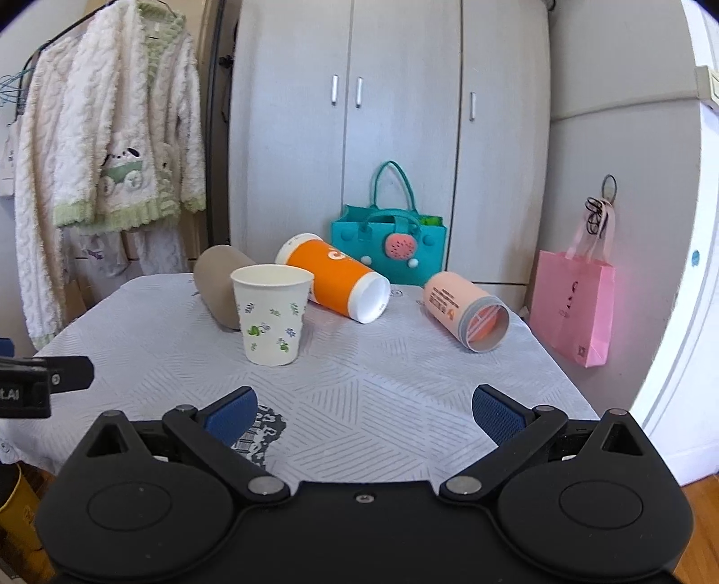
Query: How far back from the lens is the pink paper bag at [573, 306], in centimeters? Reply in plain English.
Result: The distance from the camera to the pink paper bag at [573, 306] is 78.7 centimeters.
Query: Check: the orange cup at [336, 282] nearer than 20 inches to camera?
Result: yes
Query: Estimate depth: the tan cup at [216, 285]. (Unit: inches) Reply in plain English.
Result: Measured from the camera, the tan cup at [216, 285] is 12.9 inches away.
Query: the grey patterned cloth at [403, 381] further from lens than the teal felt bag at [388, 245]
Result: no
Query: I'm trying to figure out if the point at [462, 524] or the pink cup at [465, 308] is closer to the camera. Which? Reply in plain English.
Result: Comparing how far the point at [462, 524] and the pink cup at [465, 308] are from the camera, the nearer is the point at [462, 524].
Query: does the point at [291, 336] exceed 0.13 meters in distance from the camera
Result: yes
